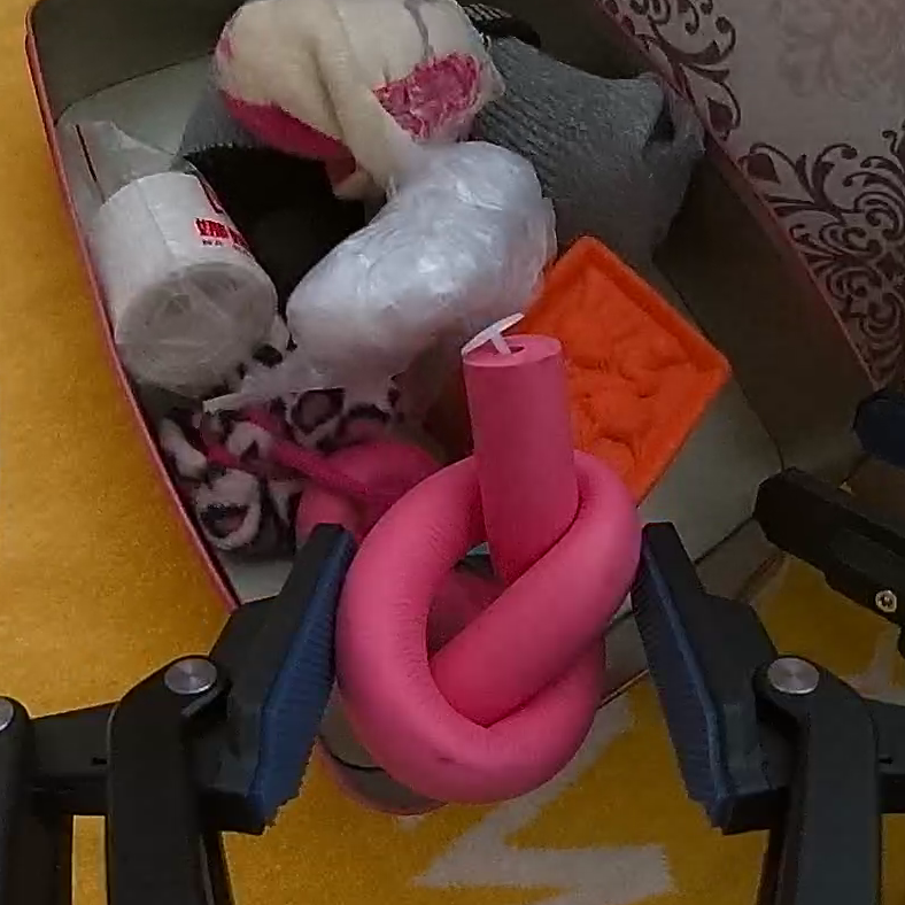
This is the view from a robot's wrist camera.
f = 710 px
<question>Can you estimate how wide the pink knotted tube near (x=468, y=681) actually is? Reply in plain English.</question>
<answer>Edge to edge, the pink knotted tube near (x=468, y=681) spans 4.1 cm.</answer>
